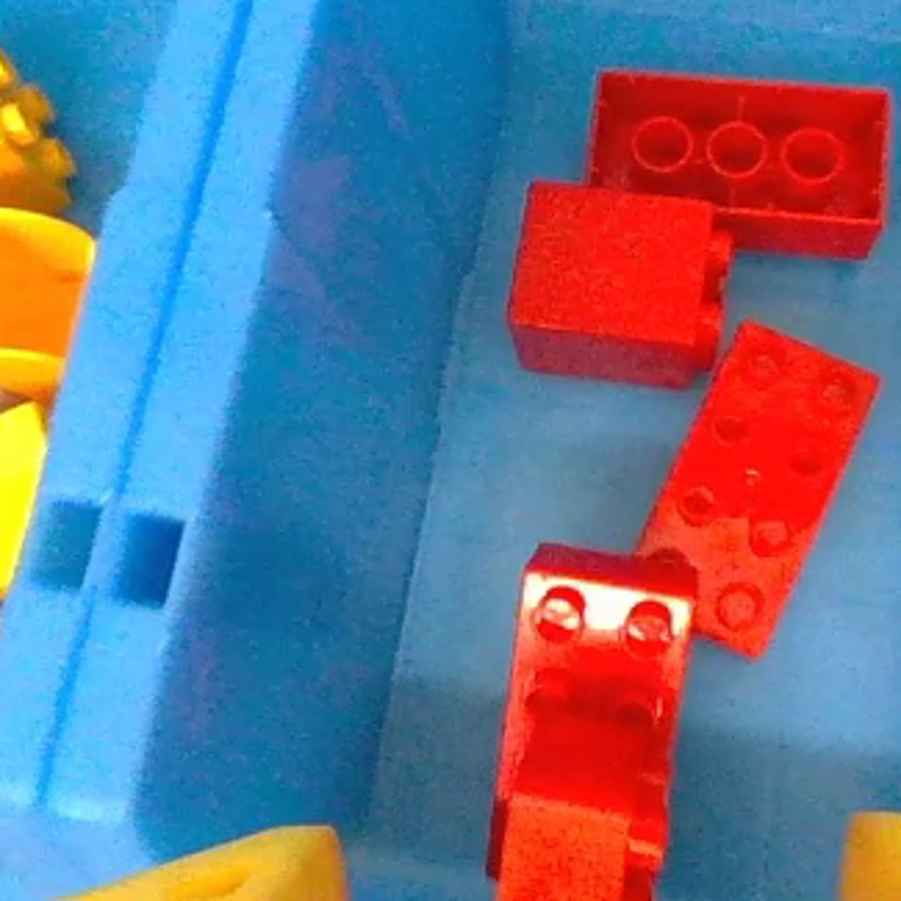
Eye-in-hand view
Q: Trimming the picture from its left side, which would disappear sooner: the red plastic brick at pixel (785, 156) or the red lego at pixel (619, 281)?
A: The red lego.
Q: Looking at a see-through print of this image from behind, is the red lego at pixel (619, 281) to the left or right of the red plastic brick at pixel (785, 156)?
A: Right.
